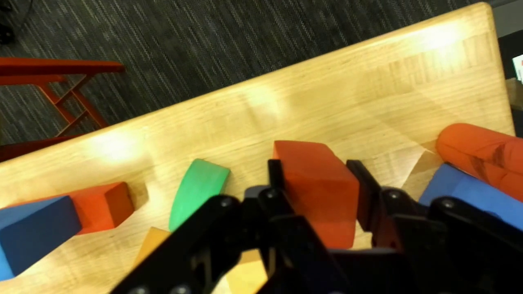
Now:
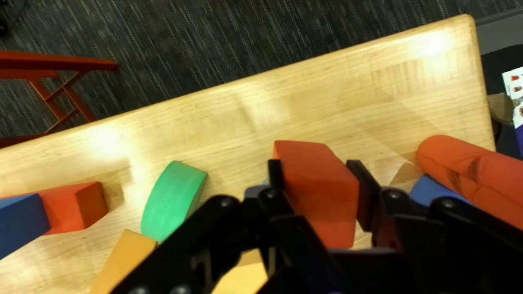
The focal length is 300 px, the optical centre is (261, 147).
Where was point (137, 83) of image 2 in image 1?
[144, 84]
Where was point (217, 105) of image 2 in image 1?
[238, 103]
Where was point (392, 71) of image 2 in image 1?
[410, 61]
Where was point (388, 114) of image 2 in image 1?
[407, 105]
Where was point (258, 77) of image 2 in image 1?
[274, 75]
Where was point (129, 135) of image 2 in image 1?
[152, 135]
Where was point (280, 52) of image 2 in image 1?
[284, 46]
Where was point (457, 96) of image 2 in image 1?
[475, 84]
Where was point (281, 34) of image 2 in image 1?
[285, 28]
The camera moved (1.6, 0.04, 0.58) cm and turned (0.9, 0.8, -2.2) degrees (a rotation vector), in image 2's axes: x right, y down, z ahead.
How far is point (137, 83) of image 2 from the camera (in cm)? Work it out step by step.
Match in image 1: (144, 84)
Lens distortion: small
With the camera's turn undone = (144, 84) rotated by (-0.9, -0.8, 2.2) degrees = (142, 84)
Parallax in x = 142 - 137 = 5 px, too small to triangulate
Depth ≈ 122.8 cm
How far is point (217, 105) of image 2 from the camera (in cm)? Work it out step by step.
Match in image 1: (238, 103)
Lens distortion: small
With the camera's turn undone = (238, 103) rotated by (-0.9, -0.8, 2.2) degrees = (235, 107)
Parallax in x = 235 - 217 = 18 px
Pixels from centre = 235 - 261 = -26 px
Depth = (focal length * move right - pixels from centre * move ahead) / parallax = (300 * 1.6 - (-26) * 0.58) / 18 = (480 - (-15.08)) / 18 = 495.08 / 18 = 27.5 cm
